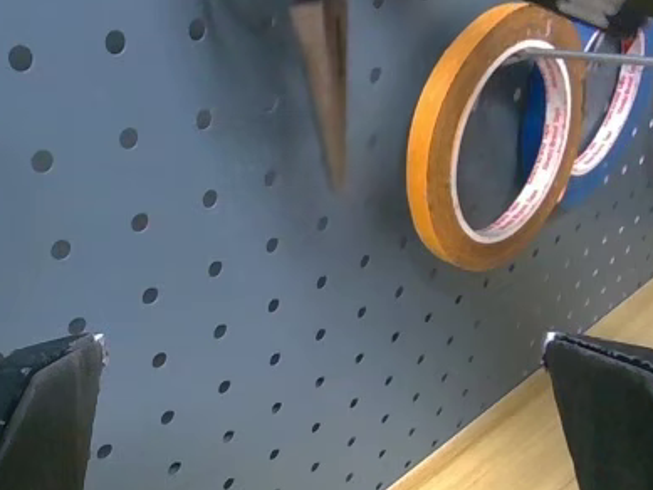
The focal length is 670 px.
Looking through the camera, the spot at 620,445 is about 8.7 centimeters away.
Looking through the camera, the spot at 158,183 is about 20.0 centimeters away.
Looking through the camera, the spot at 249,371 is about 25.7 centimeters away.
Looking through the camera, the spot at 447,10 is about 25.9 centimeters away.
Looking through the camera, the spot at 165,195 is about 20.4 centimeters away.
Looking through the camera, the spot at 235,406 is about 25.9 centimeters away.
